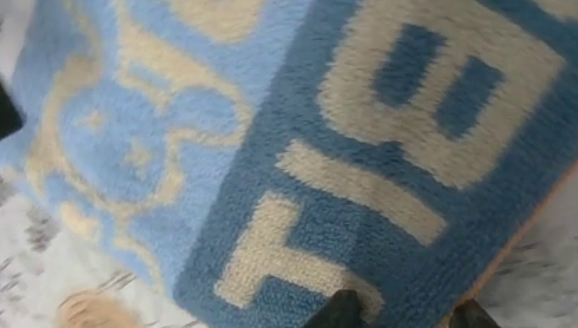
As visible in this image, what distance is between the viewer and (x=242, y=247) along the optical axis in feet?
0.485

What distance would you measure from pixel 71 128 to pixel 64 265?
58mm

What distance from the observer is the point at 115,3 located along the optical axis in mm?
152

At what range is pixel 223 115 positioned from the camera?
0.142m

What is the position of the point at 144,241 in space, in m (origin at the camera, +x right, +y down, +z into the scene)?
(-0.037, 0.021, 0.166)

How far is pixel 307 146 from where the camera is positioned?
0.132m

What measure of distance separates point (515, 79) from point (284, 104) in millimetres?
49

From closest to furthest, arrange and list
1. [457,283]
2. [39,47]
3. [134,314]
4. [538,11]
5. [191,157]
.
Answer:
[538,11] → [457,283] → [191,157] → [39,47] → [134,314]

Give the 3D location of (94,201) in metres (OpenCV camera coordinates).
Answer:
(-0.051, 0.011, 0.172)

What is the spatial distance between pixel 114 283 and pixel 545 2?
152mm

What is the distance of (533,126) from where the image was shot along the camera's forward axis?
112mm

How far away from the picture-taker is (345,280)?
0.138 metres

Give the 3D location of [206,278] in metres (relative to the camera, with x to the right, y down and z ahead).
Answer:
(-0.020, 0.029, 0.156)

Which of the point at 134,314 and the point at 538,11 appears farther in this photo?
the point at 134,314

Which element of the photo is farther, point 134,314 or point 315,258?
point 134,314

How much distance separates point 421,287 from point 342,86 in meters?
0.047

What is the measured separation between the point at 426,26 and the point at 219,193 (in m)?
0.063

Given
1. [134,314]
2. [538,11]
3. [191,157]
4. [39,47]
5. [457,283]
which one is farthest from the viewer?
[134,314]

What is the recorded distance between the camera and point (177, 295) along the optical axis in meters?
0.163

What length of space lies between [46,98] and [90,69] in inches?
0.75

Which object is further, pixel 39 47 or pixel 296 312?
pixel 39 47

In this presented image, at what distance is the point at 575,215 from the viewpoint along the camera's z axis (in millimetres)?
125

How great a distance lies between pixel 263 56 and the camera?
0.436ft
